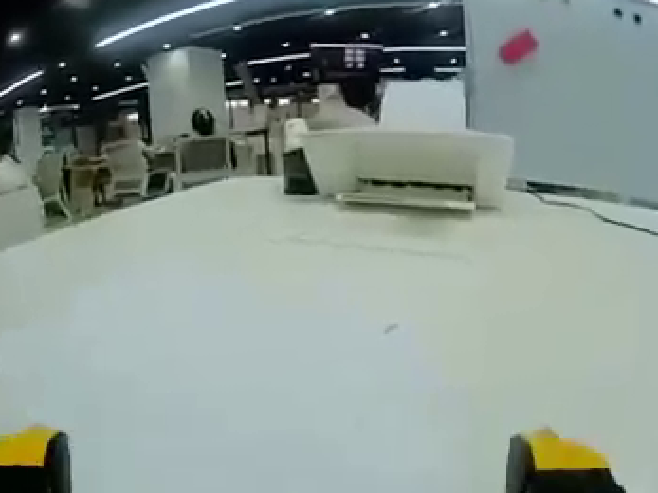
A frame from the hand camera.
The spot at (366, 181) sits 83.0 centimeters from the camera.
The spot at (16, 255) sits 52.5 centimeters from the camera.
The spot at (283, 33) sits 510.4 centimeters from the camera.
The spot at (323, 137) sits 78.1 centimeters from the camera.
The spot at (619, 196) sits 88.9 centimeters from the camera.
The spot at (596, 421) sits 18.5 centimeters from the camera.
